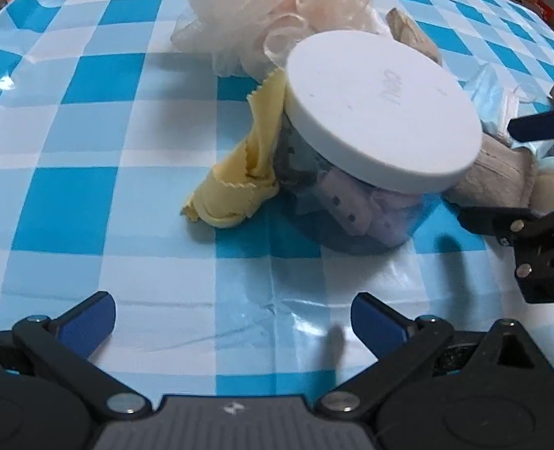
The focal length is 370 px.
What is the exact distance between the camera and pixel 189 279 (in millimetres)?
167

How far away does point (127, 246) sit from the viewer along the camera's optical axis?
0.557 ft

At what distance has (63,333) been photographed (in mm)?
92

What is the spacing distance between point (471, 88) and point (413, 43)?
0.213 ft

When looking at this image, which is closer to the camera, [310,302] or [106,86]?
[310,302]

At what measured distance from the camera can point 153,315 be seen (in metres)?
0.156

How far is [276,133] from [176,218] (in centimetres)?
7.0

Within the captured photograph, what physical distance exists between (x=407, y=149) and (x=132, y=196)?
0.455 feet

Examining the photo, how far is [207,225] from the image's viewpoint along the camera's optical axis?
183 mm

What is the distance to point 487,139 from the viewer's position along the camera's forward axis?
0.210 metres

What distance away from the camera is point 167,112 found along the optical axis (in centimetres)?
21.8

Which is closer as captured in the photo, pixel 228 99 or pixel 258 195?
pixel 258 195

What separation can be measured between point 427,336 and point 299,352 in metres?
0.081

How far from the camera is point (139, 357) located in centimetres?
14.5

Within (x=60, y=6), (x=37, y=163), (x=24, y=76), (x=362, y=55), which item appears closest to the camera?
(x=362, y=55)

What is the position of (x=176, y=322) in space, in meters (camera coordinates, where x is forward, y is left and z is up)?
(0.156, 0.044, -0.044)

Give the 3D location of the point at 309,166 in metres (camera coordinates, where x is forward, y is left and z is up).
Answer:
(0.155, -0.014, 0.025)

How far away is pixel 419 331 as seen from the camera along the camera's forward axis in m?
0.094

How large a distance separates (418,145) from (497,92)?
18.3 cm

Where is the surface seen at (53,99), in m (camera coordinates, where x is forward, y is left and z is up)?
(0.212, 0.156, 0.089)

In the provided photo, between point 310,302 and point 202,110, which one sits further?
point 202,110

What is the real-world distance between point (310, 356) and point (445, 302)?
0.269 ft

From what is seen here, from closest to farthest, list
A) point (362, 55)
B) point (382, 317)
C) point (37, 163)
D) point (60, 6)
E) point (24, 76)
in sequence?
point (382, 317)
point (362, 55)
point (37, 163)
point (24, 76)
point (60, 6)
